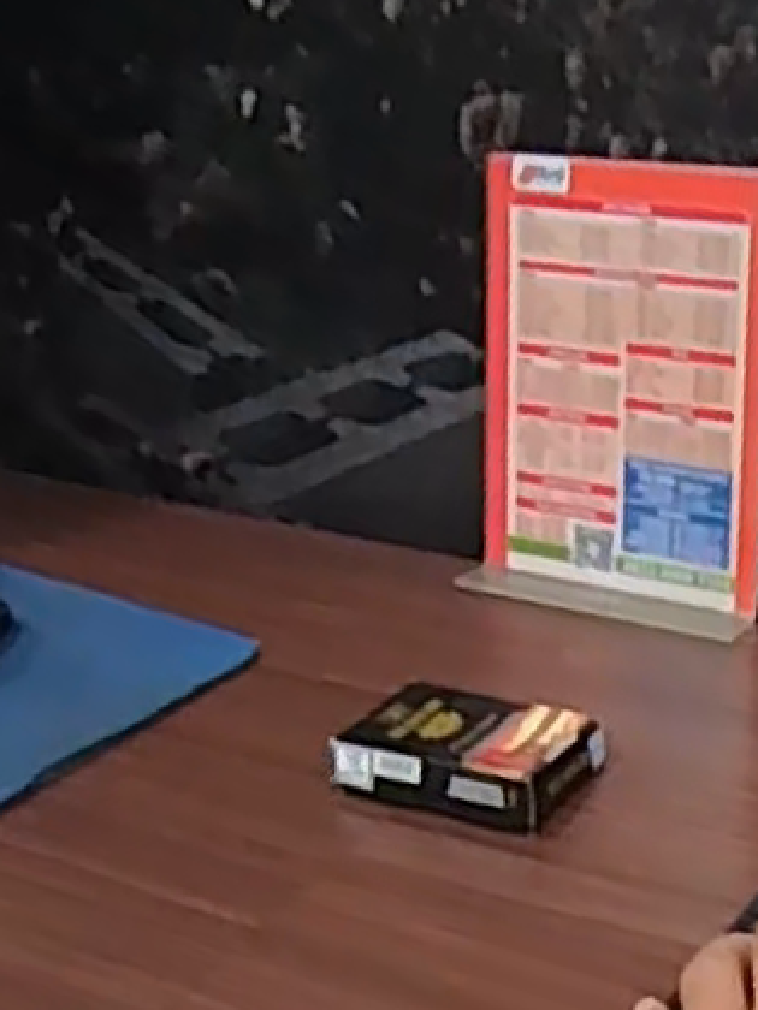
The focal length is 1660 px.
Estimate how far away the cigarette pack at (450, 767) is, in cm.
65.2
